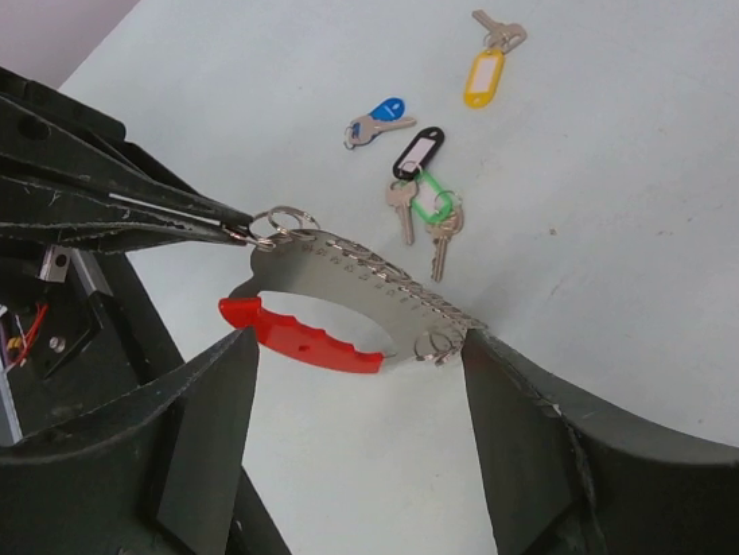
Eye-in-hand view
Prompt: quick check: the yellow-tagged key left or right of the tool tip
Response: right

Prompt: After going 20 centimetres forward, am I still short of the yellow-tagged key? Yes or no?
Response: yes

